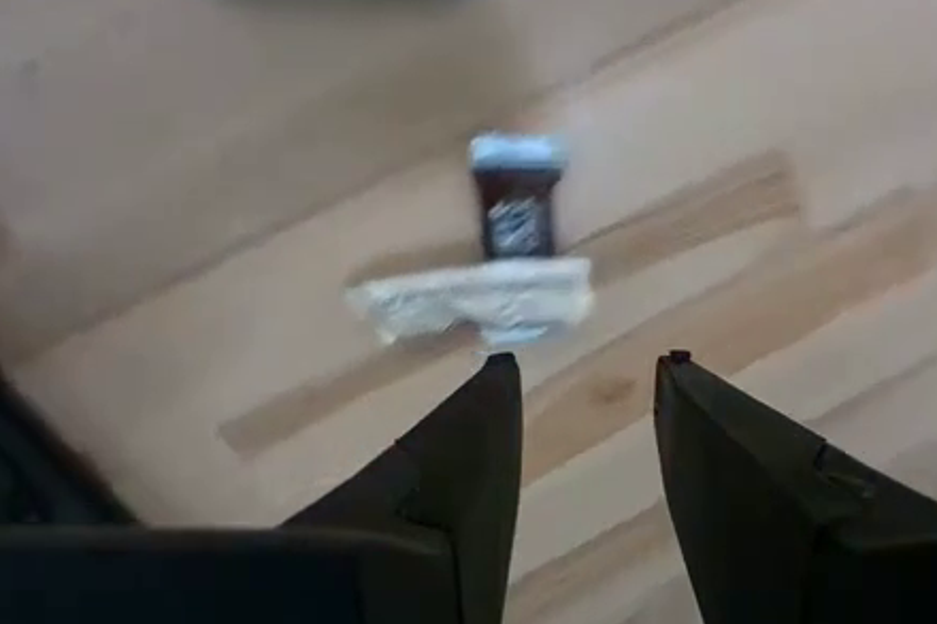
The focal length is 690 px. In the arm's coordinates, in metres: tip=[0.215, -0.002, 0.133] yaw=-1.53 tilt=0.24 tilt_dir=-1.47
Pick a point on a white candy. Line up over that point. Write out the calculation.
White candy: at (471, 301)
Spot straight below the gripper: (461, 186)
Offset right in the image: about -0.001 m
Offset up in the image: about -0.037 m
Image right, in the arm's axes = (cos(yaw), sin(yaw)) = (cos(-1.53), sin(-1.53)) = (0.041, -0.999)
Image up, in the arm's axes = (-sin(yaw), cos(yaw)) = (0.999, 0.041)
Move = offset right * image right + offset up * image up = -0.001 * (0.041, -0.999) + (-0.037) * (0.999, 0.041) = (-0.037, -0.001) m
New position = tip + move = (0.215, -0.002) + (-0.037, -0.001) = (0.178, -0.003) m
Length of the move = sqrt((-0.037)^2 + (-0.001)^2) = 0.037 m
Lined up already (within 0.02 m)? 0.037 >= 0.02, so no
